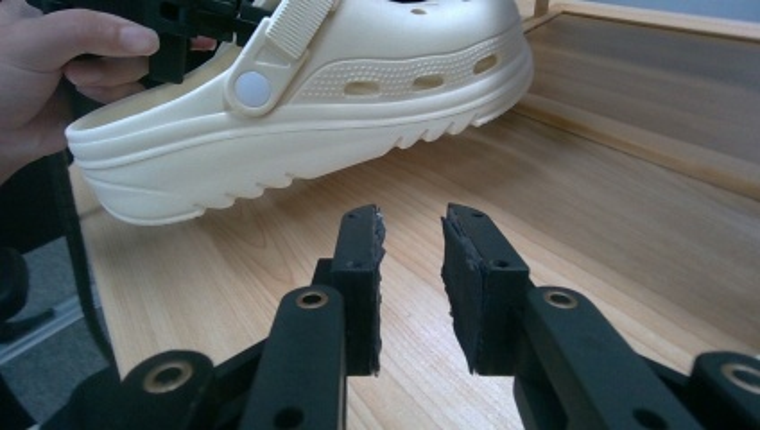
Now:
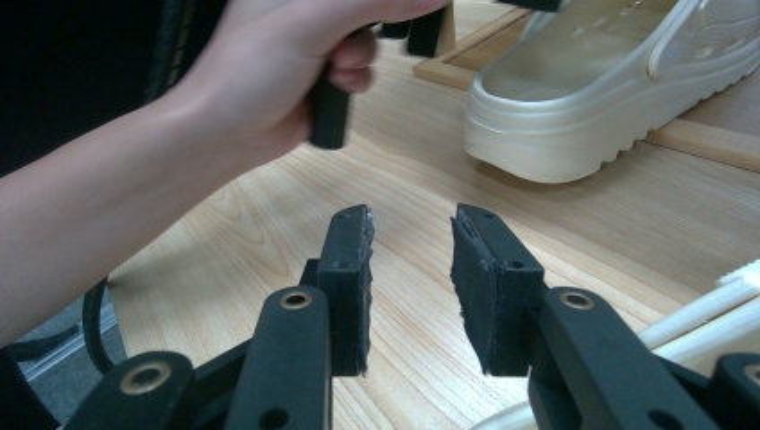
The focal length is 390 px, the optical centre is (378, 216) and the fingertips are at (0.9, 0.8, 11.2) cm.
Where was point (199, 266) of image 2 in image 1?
[197, 268]
